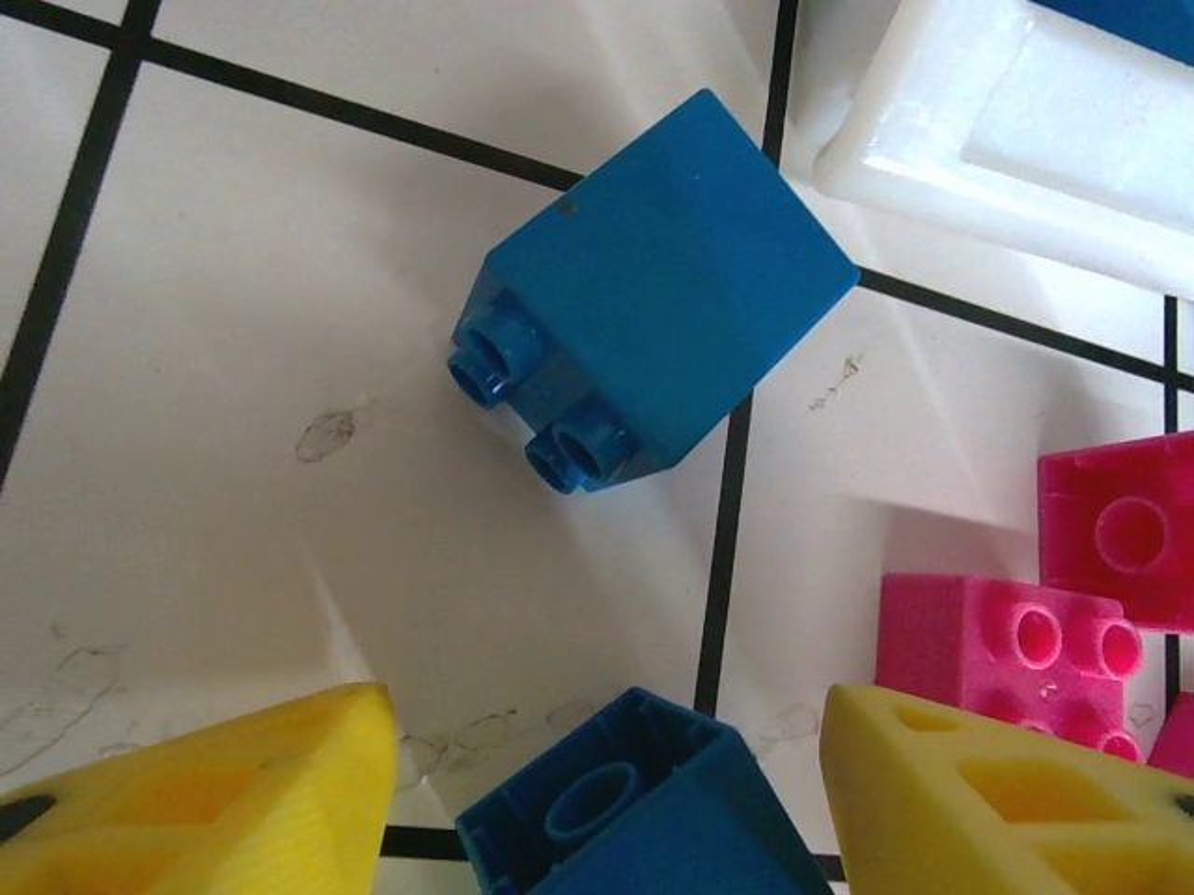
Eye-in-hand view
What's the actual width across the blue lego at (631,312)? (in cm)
About 3.1 centimeters
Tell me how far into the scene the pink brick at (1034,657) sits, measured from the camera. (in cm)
About 10.6 centimeters
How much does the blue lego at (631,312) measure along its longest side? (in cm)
About 4.7 centimeters
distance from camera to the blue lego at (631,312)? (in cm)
About 8.4 centimeters
